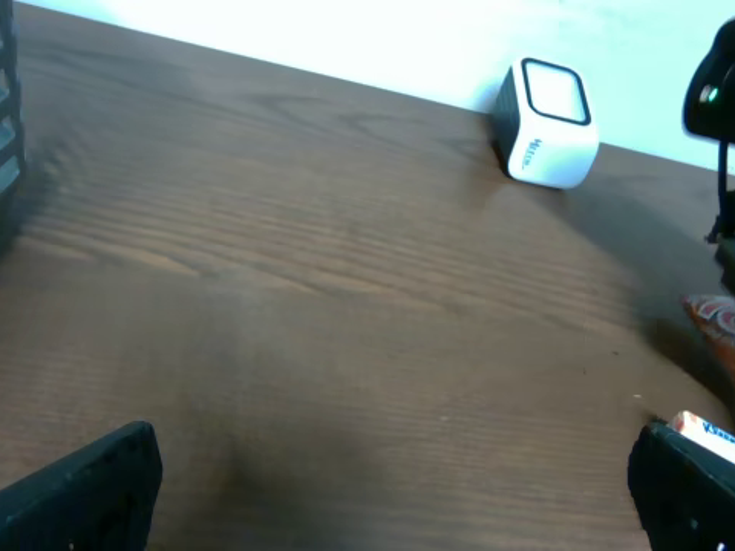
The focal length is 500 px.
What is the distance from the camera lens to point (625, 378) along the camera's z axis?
33.2cm

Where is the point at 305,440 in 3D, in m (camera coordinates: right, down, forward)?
(-0.031, 0.082, 0.250)

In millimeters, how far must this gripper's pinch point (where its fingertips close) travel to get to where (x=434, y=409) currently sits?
192

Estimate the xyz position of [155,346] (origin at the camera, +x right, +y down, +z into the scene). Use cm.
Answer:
(-11.2, 3.8, 26.8)

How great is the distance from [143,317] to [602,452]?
0.274m

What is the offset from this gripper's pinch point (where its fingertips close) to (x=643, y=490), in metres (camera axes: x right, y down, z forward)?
(0.047, 0.006, -0.007)

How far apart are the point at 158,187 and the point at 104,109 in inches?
4.54

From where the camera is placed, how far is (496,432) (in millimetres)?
278

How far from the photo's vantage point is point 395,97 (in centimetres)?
58.0

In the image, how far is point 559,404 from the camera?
302 millimetres

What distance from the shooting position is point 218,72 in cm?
51.6

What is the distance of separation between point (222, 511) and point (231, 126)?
0.335 meters

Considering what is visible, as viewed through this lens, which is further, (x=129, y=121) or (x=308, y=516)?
(x=129, y=121)

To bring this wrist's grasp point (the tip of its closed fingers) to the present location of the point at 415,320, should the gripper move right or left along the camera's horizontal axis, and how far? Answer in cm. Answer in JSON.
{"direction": "right", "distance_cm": 2.8}

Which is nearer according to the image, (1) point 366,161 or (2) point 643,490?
(2) point 643,490

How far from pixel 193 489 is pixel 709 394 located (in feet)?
1.123

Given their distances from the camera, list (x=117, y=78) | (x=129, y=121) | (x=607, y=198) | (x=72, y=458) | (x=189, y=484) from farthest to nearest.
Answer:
(x=607, y=198) > (x=117, y=78) > (x=129, y=121) > (x=189, y=484) > (x=72, y=458)

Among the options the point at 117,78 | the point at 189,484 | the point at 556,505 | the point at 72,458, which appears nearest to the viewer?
the point at 72,458

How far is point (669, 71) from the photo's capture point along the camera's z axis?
0.572m

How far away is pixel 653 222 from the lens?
0.508 metres

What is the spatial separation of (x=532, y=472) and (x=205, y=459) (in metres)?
0.168

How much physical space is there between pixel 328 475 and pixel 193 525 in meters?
0.062

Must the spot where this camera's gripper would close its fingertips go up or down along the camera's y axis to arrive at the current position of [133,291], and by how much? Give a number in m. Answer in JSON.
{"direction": "up", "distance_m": 0.025}

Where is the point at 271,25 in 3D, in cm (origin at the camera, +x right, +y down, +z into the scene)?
(-10.4, -27.4, 54.7)

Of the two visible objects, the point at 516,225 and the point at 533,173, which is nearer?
the point at 516,225

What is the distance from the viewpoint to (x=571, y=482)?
26.5 centimetres

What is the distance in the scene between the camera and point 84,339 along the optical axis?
0.262 metres
